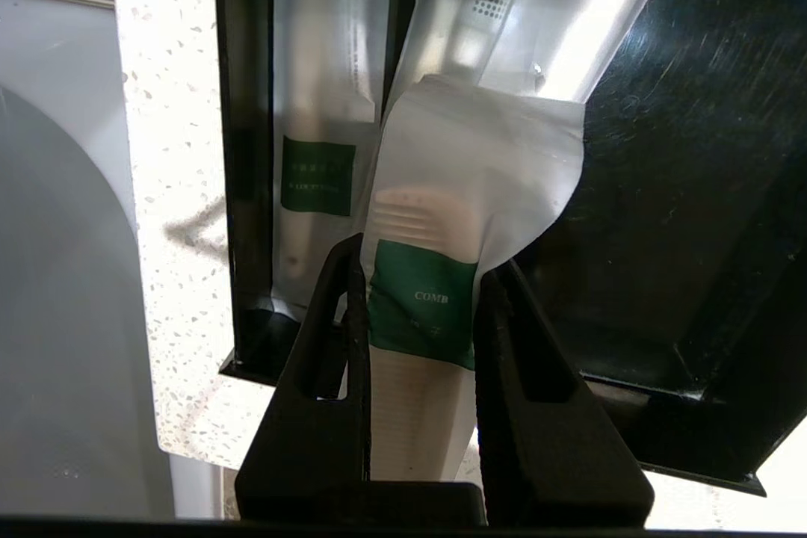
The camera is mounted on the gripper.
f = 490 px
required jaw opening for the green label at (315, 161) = 25 millimetres.
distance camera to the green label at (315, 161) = 174 millimetres.
